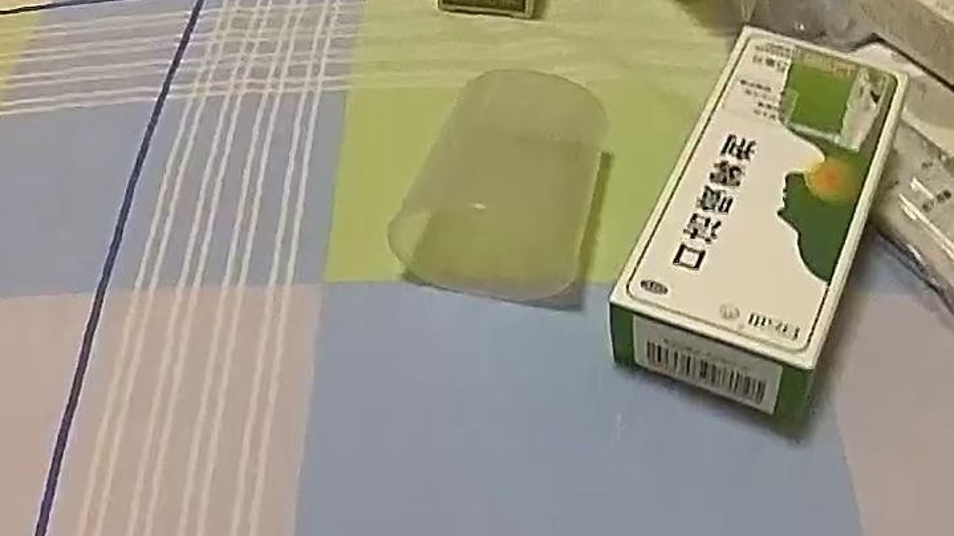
What gripper opening do I need for the green-and-white carton at column 727, row 292?
A. 3.3 inches B. 5.2 inches C. 2.1 inches D. 1.3 inches
Answer: C.
Judging from the image, how far is the green-and-white carton at column 727, row 292 from the translucent cup at column 499, row 202?
A. 1.5 inches B. 2.9 inches
Answer: B.
Planning a pinch grasp: is the translucent cup narrower than the 1 inch finger gap?
A. No B. Yes
Answer: A.
distance camera the green-and-white carton at column 727, row 292
A. 9.5 inches B. 4.5 inches
Answer: A.
How far does the camera sit from the barcode at column 669, row 352?
A. 14.6 inches B. 9.9 inches
Answer: B.
